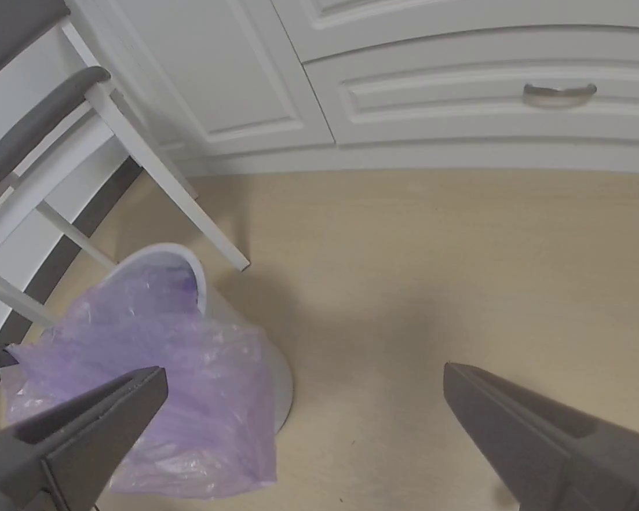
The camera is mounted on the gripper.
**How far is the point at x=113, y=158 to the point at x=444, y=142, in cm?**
119.4 centimetres

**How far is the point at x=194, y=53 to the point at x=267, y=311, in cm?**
51.8 centimetres

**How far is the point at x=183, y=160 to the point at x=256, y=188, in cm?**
30.5 centimetres

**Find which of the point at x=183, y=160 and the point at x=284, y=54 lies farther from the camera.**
the point at x=183, y=160

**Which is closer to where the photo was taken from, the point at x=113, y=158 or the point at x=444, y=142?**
the point at x=444, y=142

